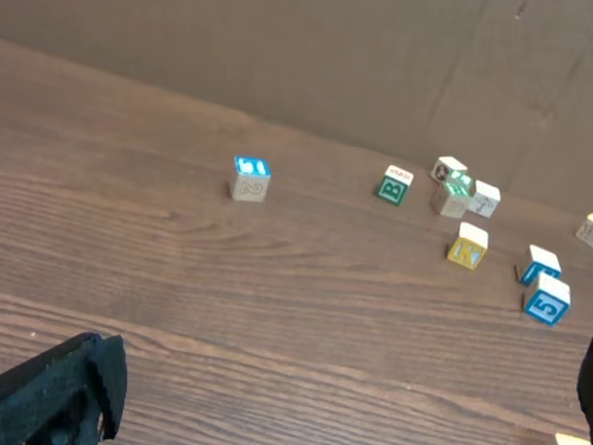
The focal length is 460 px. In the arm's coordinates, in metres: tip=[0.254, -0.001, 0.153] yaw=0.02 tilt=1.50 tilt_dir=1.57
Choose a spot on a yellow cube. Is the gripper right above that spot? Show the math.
Yellow cube: at (469, 246)
Spot straight below the gripper: below the image
Error right in the image ≈ 0.183 m
Error up in the image ≈ 0.296 m
Image right, in the arm's axes = (cos(yaw), sin(yaw)) = (cos(0.02), sin(0.02)) = (1.000, 0.020)
Image up, in the arm's axes = (-sin(yaw), cos(yaw)) = (-0.020, 1.000)
Move = error right * image right + error up * image up = 0.183 * (1.000, 0.020) + 0.296 * (-0.020, 1.000) = (0.177, 0.300) m
Target = tip + move = (0.254, -0.001) + (0.177, 0.300) = (0.431, 0.299) m
Distance to move = sqrt(0.177^2 + 0.300^2) = 0.348 m
Lined up (within 0.02 m)? 0.348 >= 0.02, so no
